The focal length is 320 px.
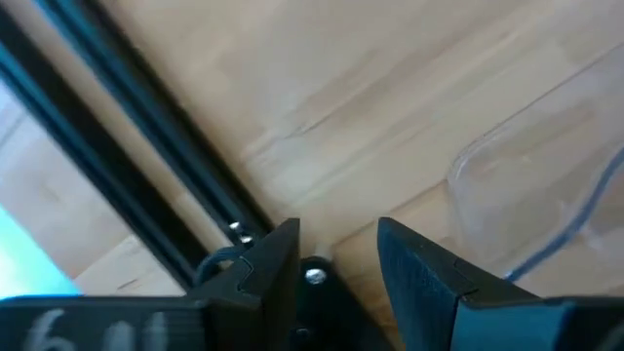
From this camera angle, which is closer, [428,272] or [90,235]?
[428,272]

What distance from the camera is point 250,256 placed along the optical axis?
0.075m

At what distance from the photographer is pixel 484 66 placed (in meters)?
0.150

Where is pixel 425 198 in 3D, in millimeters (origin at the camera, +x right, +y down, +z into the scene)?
(62, 11, 176)

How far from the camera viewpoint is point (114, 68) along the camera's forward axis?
17.5 centimetres

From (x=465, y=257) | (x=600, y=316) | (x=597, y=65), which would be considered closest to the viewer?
(x=600, y=316)

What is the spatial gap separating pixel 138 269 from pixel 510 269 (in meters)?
0.253

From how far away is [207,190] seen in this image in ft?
0.615

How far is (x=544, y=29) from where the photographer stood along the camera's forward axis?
0.140m

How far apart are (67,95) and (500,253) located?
0.277 m

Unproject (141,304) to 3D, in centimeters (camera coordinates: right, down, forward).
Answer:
(-1.9, 1.4, 3.5)

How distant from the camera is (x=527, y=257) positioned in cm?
17.4

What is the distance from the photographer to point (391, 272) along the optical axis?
93mm

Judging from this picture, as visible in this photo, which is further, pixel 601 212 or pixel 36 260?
pixel 36 260

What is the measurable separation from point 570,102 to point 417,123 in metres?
0.069

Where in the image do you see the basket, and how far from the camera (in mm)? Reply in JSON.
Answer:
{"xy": [546, 195], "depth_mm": 162}

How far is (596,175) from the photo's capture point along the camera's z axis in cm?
15.4

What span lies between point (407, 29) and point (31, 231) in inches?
12.30
